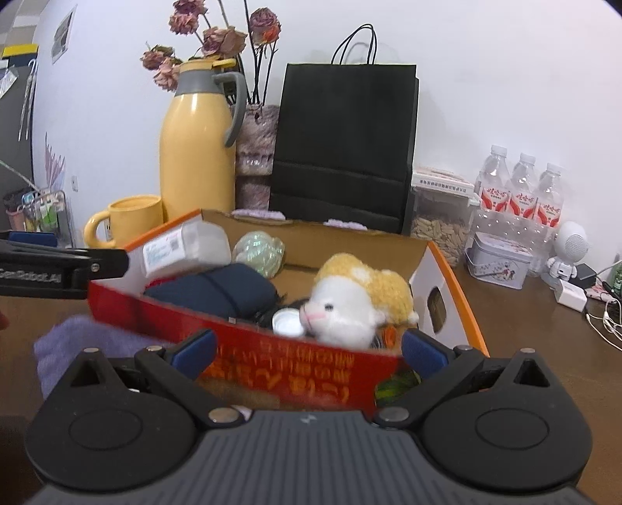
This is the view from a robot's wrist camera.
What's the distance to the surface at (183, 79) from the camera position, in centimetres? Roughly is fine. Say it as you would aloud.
Thirty-nine centimetres
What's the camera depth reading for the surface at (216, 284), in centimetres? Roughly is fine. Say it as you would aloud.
Twenty-six centimetres
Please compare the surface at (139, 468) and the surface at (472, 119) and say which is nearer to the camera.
The surface at (139, 468)
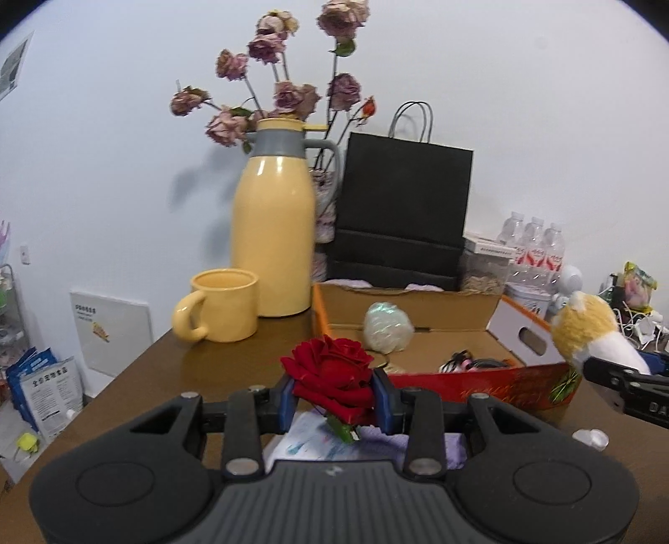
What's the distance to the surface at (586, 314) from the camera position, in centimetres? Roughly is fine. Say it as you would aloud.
Nineteen centimetres
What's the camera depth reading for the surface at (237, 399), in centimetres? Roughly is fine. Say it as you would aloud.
Nine centimetres
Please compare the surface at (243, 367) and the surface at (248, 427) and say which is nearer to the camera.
The surface at (248, 427)
